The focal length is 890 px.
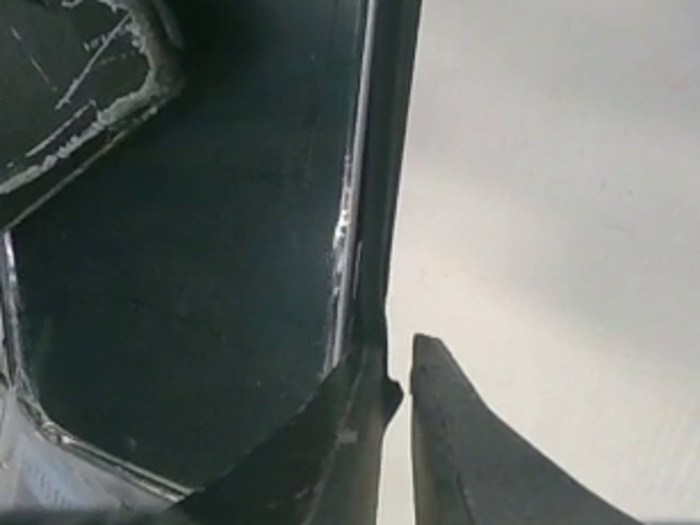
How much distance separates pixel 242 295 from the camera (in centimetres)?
15.0

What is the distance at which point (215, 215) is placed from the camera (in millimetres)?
145

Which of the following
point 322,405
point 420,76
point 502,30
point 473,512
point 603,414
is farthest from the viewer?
point 420,76

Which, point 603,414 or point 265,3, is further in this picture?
point 603,414

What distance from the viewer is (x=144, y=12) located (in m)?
0.116

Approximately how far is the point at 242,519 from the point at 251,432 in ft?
0.269

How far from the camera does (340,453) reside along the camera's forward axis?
0.095 m

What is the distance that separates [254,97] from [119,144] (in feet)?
0.097

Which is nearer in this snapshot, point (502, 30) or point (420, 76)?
point (502, 30)

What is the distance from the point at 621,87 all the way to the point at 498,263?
86 millimetres

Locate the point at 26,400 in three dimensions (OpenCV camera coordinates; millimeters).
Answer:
(-65, 28, 183)

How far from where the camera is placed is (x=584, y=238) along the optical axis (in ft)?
1.083

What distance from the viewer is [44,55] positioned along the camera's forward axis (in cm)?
12.6

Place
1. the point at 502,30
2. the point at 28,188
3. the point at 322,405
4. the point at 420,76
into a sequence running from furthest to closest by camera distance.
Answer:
the point at 420,76 → the point at 502,30 → the point at 28,188 → the point at 322,405

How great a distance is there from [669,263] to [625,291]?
2.0 centimetres

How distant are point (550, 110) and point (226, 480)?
0.278m

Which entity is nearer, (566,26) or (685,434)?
(685,434)

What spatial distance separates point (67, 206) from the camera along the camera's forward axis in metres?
0.159

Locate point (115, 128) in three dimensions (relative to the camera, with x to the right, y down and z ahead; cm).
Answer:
(-3.2, -1.8, 12.3)

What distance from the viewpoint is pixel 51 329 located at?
0.566 ft

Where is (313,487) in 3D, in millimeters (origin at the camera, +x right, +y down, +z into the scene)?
(-3, 21, 85)

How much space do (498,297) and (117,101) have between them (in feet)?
0.854

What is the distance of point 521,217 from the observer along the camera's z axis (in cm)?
35.1
